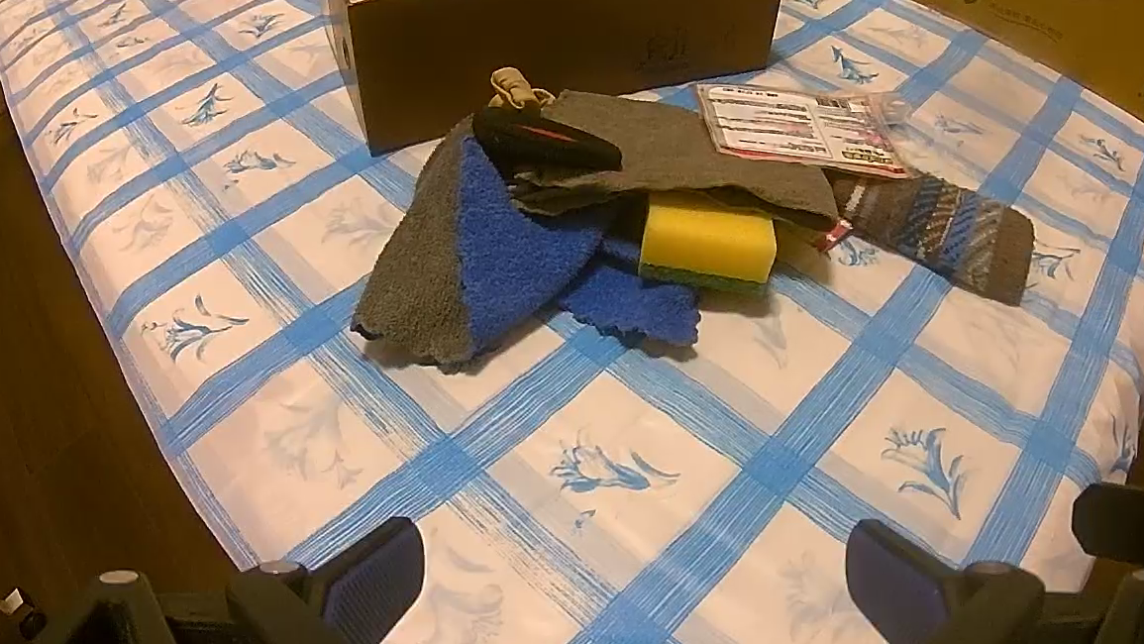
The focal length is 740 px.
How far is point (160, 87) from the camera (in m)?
0.541
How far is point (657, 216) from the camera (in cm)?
38.7
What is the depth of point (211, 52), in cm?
57.9
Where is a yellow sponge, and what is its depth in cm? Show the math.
Pixel: (698, 239)
Endpoints: (644, 232), (776, 250)
Size in the image = √((776 - 644)² + (250 - 232)²) = 133 px
Actual size ≈ 7.1 cm
Distance from the camera = focal length × actual size / size in the image = 740 × 7.1 / 133 = 39.5 cm
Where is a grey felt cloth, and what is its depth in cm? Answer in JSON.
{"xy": [666, 146], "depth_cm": 43.6}
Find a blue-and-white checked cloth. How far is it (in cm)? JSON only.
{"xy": [633, 525], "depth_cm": 32.7}
